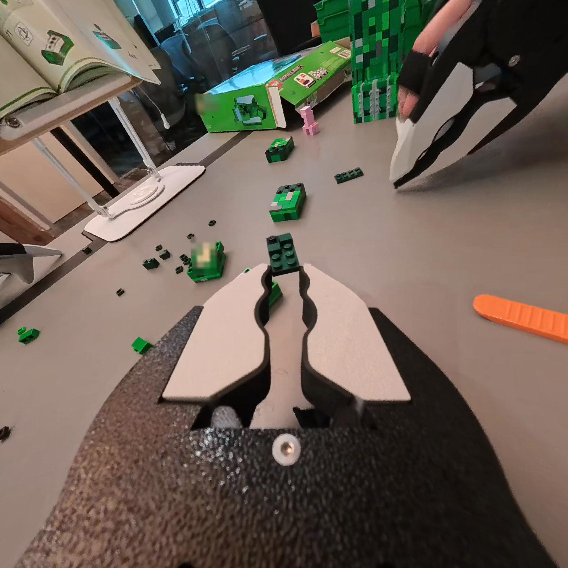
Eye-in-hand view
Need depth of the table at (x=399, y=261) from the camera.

It's roughly 0.194 m from the lens.

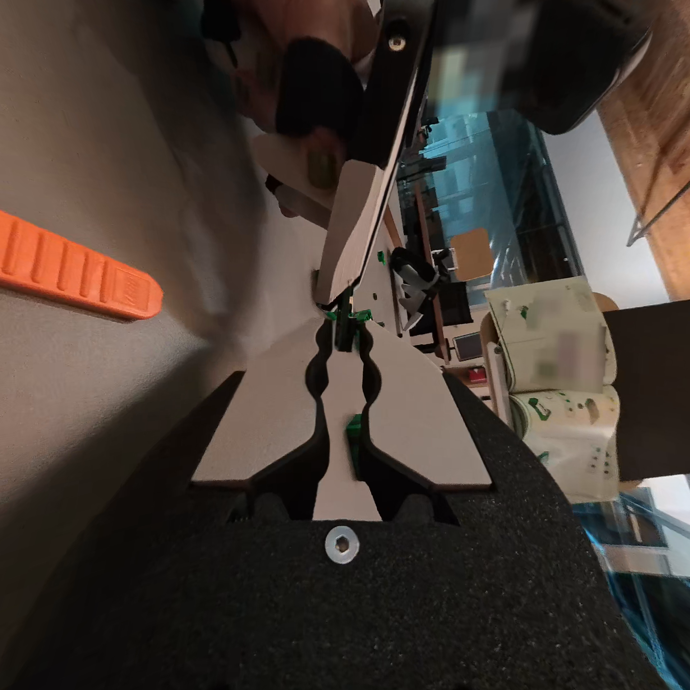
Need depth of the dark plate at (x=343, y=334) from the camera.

It's roughly 0.132 m from the lens.

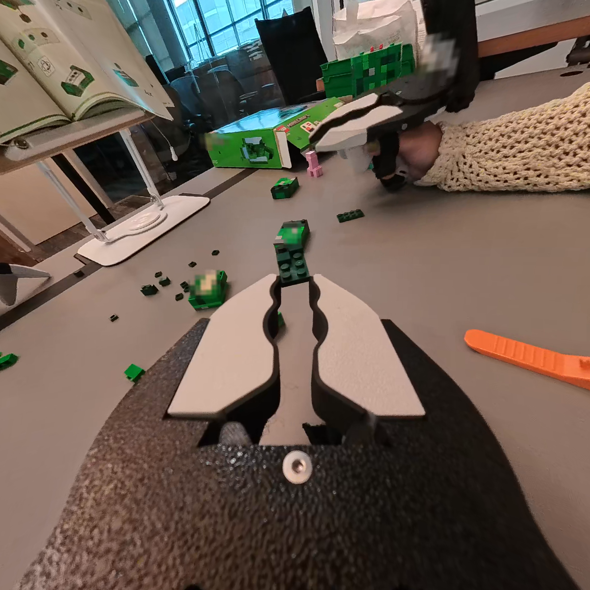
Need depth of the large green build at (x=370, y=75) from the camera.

It's roughly 0.348 m from the lens.

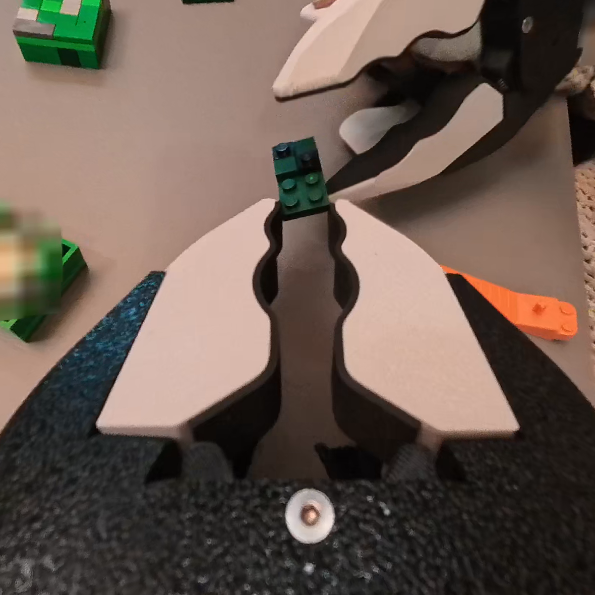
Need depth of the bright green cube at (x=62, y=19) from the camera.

It's roughly 0.170 m from the lens.

